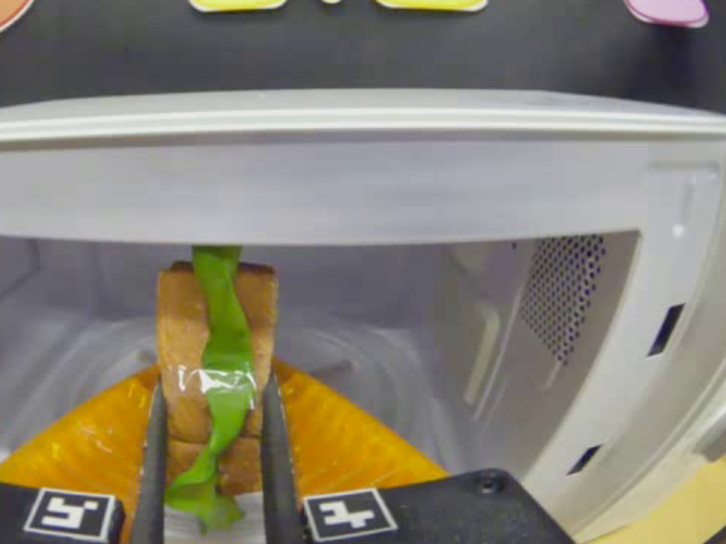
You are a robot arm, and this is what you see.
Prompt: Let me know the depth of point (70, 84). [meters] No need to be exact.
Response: The depth is 0.38 m.

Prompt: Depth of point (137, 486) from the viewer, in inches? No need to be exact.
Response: About 3 in.

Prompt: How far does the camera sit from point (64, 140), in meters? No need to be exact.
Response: I'd estimate 0.09 m.

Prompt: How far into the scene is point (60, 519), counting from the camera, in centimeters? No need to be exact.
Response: I'd estimate 6 cm.

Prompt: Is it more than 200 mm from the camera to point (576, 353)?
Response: No

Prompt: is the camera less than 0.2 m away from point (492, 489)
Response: Yes

